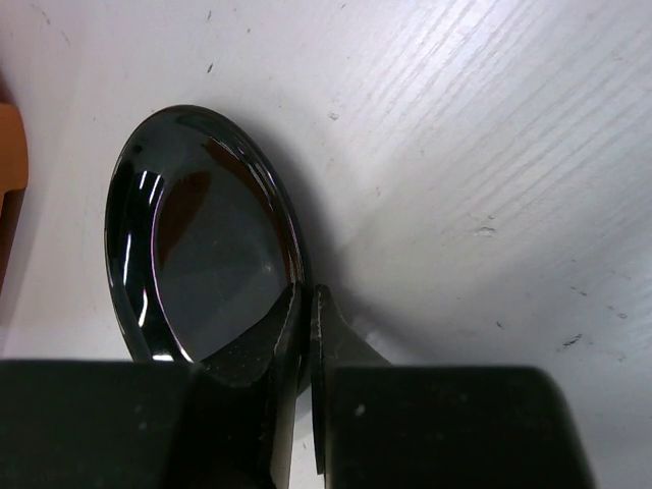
(1) Tell me by how much the point at (x=25, y=355) is farther from the camera than the point at (x=524, y=358).
Solution: 29.2 cm.
(2) Tell me by how much the point at (x=130, y=139) is farther from the camera than the point at (x=521, y=241).
Solution: 8.4 cm.
(3) Tell me by how much the point at (x=119, y=183) is farther from the camera than the point at (x=411, y=220).
Solution: 7.9 cm.
(4) Let me know the depth of the point at (x=241, y=355).
Solution: 8.3 cm.
(5) Distance from the point at (x=521, y=241) to the point at (x=25, y=355)?
Solution: 47.7 cm.
(6) The point at (x=119, y=183) is how far from the point at (x=411, y=220)?
Solution: 15.7 cm.
(7) What's the 3D distance the point at (x=130, y=139) to the point at (x=524, y=358)?
Solution: 18.9 cm.
